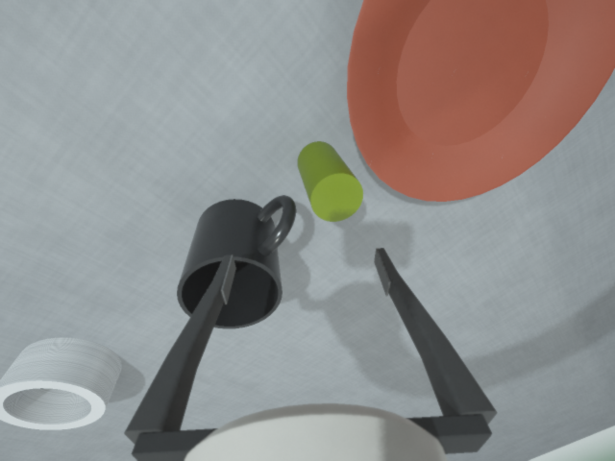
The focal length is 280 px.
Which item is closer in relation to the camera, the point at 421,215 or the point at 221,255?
the point at 221,255

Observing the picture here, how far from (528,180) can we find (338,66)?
23.1cm

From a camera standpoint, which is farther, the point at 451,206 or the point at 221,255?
the point at 451,206

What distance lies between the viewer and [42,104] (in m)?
0.186

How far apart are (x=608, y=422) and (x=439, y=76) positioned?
49.18 inches

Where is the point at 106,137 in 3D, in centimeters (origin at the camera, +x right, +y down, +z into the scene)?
(-14.7, -6.8, 20.3)

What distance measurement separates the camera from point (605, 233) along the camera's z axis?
13.84 inches

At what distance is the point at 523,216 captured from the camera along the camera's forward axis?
1.025 feet

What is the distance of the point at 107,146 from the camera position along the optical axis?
20.6 centimetres

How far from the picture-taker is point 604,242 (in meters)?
0.361

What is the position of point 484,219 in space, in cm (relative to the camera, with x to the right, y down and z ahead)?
(19.5, -1.2, 30.6)

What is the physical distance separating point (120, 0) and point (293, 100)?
0.116 metres

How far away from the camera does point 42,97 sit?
184mm

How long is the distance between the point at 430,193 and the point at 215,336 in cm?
29.3

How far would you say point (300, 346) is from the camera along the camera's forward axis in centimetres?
38.2

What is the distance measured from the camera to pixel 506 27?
200 mm

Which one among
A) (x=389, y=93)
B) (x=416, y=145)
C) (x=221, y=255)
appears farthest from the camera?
(x=416, y=145)
